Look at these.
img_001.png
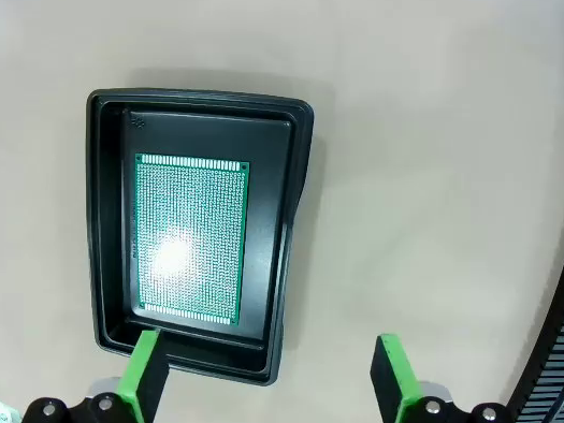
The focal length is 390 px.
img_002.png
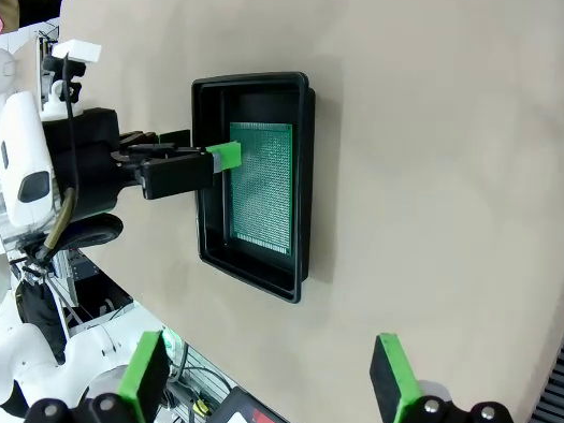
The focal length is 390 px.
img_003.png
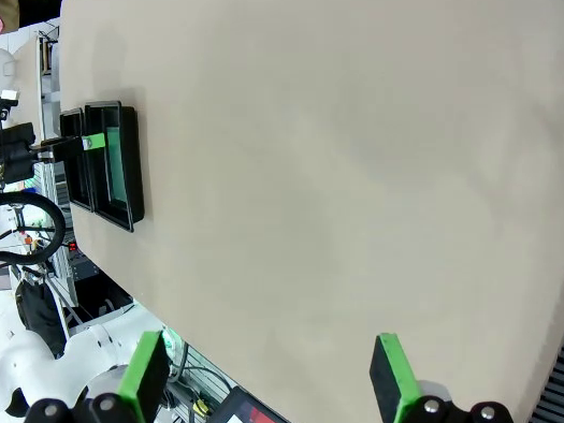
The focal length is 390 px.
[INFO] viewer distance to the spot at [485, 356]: 24.2 cm
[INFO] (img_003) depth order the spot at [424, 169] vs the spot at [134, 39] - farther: The spot at [134, 39]
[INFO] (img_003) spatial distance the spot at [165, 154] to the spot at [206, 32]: 17.0 cm
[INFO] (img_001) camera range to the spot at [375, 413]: 28.3 cm
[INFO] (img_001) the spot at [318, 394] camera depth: 28.4 cm
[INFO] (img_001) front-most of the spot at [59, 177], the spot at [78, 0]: The spot at [78, 0]
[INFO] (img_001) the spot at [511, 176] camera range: 22.6 cm
